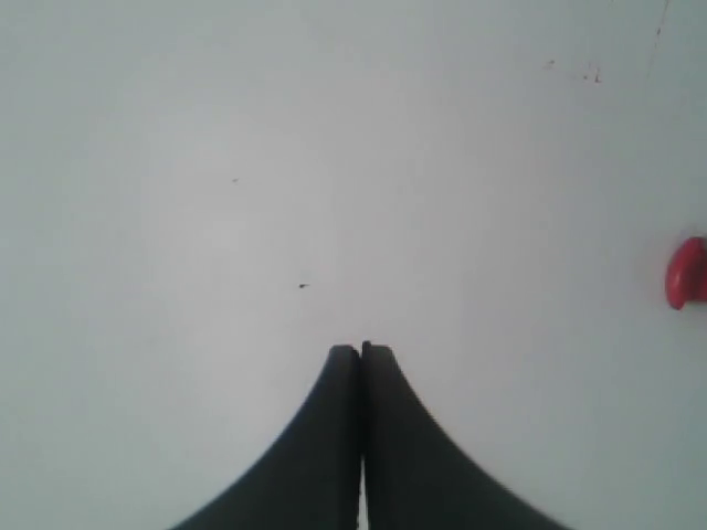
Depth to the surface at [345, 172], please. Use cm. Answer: 22
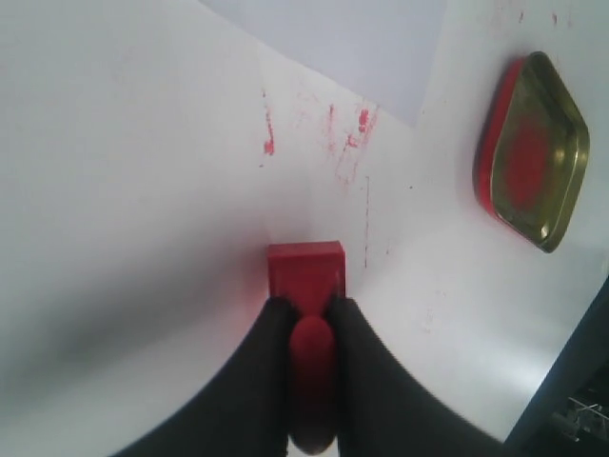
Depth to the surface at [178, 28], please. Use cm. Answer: 11
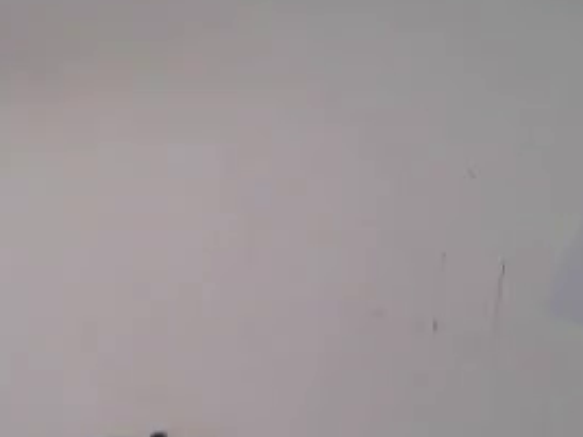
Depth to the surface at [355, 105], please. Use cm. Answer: 47
